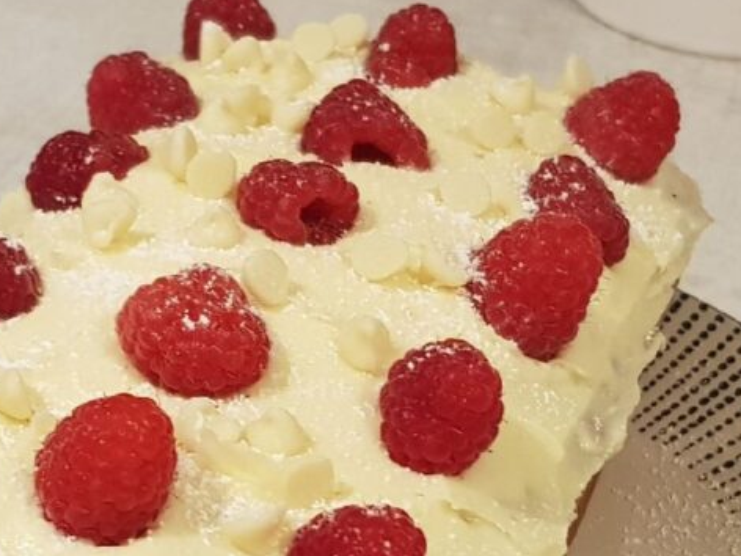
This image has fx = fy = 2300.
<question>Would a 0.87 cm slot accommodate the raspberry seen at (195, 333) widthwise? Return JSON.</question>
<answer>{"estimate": false}</answer>
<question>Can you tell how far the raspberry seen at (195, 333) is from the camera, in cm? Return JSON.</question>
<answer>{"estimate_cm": 33.4}</answer>
